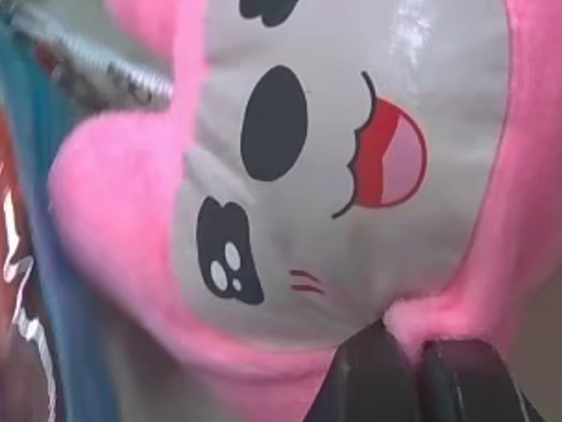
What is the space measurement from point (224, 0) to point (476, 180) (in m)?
0.045

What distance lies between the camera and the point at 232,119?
3.91 inches

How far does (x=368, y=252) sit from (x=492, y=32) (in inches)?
1.10

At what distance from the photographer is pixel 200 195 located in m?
0.104

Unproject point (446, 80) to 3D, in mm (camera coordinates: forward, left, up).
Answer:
(79, -18, 14)

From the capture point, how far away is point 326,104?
0.286 ft

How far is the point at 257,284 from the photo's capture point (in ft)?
0.326

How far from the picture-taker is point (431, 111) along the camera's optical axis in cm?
8.0

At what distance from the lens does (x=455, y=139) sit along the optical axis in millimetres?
80

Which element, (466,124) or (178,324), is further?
(178,324)

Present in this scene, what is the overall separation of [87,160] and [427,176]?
0.223 ft

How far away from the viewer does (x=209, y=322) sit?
0.367ft

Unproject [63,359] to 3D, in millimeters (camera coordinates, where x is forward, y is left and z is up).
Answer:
(125, 37, -25)

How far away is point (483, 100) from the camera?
0.259ft

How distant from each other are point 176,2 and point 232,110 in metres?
0.032

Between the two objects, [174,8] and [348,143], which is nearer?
[348,143]

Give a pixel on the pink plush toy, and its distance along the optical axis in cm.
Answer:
(376, 111), 8.2 cm
